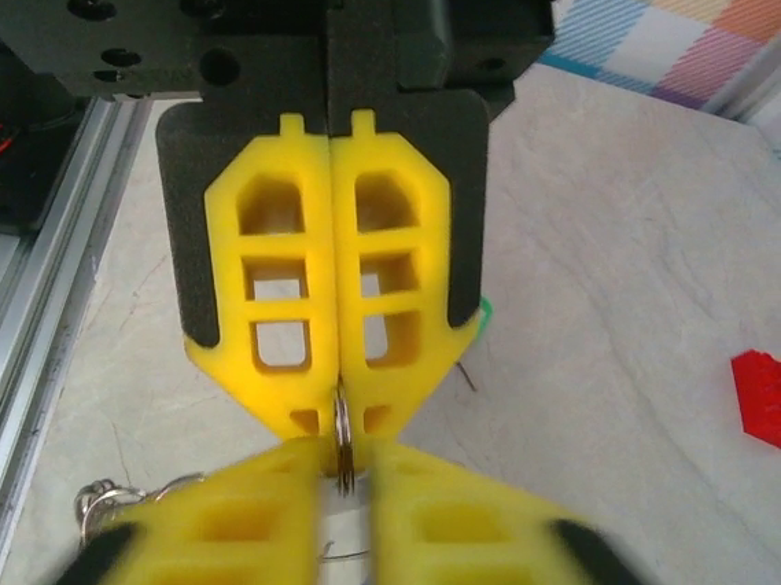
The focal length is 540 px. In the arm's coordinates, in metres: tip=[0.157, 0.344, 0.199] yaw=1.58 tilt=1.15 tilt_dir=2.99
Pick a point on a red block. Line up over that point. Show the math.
Red block: pixel (756, 368)
Spot straight below the gripper: (344, 468)
Gap right in the image ≈ 0.375 m
Gap up in the image ≈ 0.152 m
Image right, in the arm's axes = (cos(yaw), sin(yaw)) = (cos(1.58), sin(1.58)) = (-0.009, 1.000)
Image up, in the arm's axes = (-sin(yaw), cos(yaw)) = (-1.000, -0.009)
Move = gap right · image right + gap up · image up = 0.375 · (-0.009, 1.000) + 0.152 · (-1.000, -0.009) = (-0.155, 0.374) m
Goal = tip + move = (0.157, 0.344) + (-0.155, 0.374) = (0.002, 0.718) m
Length of the move = √((-0.155)² + 0.374²) = 0.405 m
Already lined up (within 0.02 m)? 0.405 ≥ 0.02, so no
